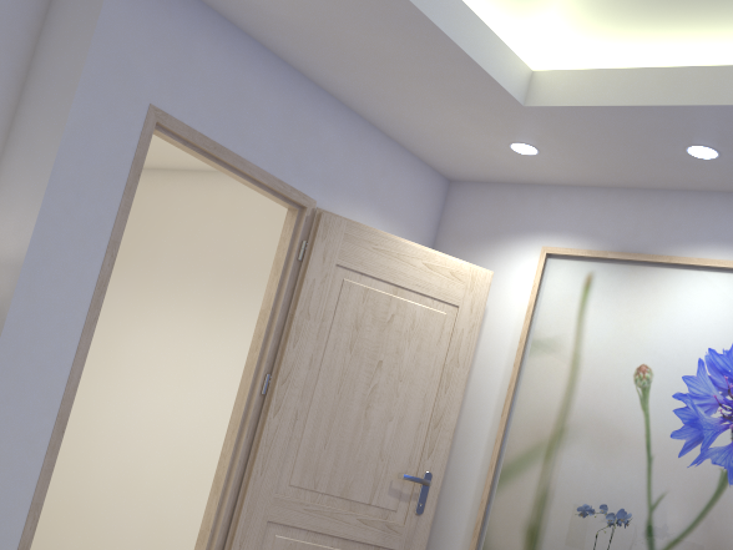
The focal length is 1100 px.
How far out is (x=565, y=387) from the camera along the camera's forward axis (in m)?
4.74

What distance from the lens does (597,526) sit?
444cm

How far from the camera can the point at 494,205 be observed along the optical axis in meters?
5.29

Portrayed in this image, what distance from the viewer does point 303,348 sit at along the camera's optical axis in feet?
15.1

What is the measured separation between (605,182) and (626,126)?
696mm

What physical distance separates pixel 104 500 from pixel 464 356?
2.50 meters

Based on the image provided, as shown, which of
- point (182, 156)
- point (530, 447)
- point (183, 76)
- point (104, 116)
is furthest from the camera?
point (182, 156)

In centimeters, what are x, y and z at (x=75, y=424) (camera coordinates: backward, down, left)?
(-658, 88, 170)

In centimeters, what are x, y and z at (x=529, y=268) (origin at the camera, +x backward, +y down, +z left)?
(-505, -3, -75)

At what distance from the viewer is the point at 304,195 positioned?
4.69 m

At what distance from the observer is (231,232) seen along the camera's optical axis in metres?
6.30

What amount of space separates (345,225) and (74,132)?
1300 mm

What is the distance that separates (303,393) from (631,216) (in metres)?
1.63

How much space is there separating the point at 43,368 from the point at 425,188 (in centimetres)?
220

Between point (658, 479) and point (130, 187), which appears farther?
point (658, 479)

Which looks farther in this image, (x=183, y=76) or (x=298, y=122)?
(x=298, y=122)

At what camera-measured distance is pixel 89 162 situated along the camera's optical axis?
3865mm

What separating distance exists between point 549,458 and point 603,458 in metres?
0.26

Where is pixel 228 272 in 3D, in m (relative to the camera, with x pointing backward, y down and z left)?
(-6.21, -0.01, 0.76)

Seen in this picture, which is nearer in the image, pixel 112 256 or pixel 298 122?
pixel 112 256

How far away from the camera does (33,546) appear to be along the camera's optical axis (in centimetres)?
647

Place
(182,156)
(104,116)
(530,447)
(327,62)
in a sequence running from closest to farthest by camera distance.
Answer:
(104,116) < (327,62) < (530,447) < (182,156)

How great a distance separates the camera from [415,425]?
4.78m
